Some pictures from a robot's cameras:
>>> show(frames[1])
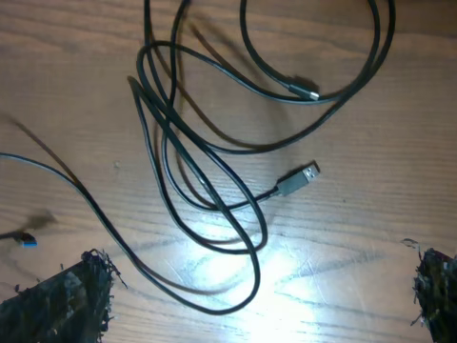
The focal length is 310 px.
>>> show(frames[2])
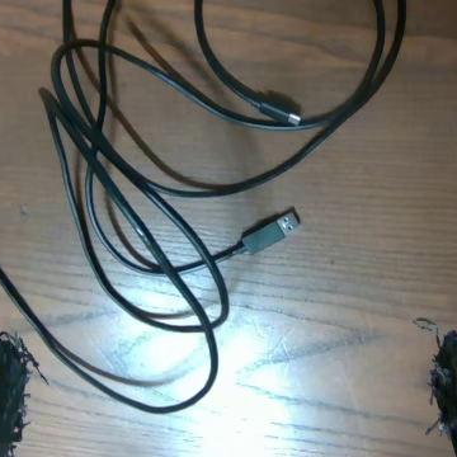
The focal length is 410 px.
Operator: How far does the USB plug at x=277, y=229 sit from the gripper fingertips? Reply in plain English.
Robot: approx 19 centimeters
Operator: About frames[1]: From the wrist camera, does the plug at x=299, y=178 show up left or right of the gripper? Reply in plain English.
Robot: Right, as far as I can tell.
